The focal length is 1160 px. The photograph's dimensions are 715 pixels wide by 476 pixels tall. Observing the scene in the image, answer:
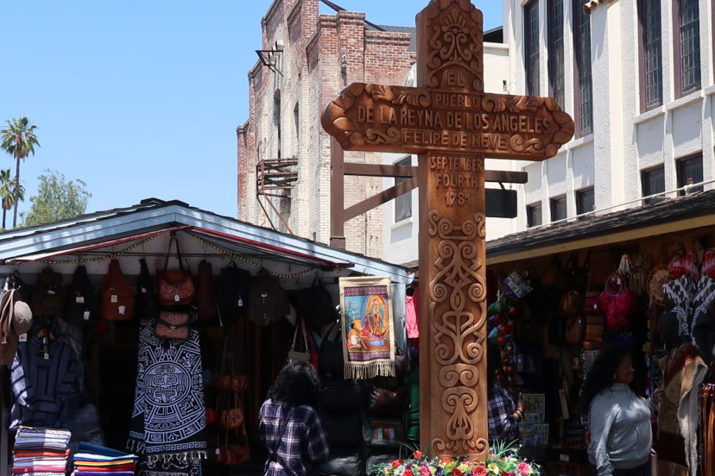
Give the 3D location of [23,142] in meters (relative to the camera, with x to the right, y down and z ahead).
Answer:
(-19.48, -5.53, 69.32)

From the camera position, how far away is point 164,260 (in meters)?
10.0

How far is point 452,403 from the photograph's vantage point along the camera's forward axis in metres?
7.01

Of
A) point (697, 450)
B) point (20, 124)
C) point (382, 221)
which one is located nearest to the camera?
point (697, 450)

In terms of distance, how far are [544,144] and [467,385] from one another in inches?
64.6

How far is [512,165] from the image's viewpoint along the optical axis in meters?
21.7

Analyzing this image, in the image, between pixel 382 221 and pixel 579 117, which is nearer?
pixel 579 117

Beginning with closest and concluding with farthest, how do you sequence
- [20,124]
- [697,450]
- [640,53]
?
[697,450] → [640,53] → [20,124]

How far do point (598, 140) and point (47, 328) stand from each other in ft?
42.1

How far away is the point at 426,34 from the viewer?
24.3 ft

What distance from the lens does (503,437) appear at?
37.9 ft

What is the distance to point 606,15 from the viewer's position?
1992cm

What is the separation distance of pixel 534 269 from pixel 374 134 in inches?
245

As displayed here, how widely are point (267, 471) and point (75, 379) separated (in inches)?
80.6

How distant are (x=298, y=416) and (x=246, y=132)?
3594cm

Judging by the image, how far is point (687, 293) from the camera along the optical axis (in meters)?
9.56

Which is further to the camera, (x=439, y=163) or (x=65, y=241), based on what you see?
(x=65, y=241)

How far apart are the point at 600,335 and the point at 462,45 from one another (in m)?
4.45

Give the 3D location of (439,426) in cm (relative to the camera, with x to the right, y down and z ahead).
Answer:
(51, 115, 697)

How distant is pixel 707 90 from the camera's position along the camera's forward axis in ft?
56.2

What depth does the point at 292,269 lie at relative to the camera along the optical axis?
10443 millimetres

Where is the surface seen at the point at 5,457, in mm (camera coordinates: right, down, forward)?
(-2794, 1757, 9299)
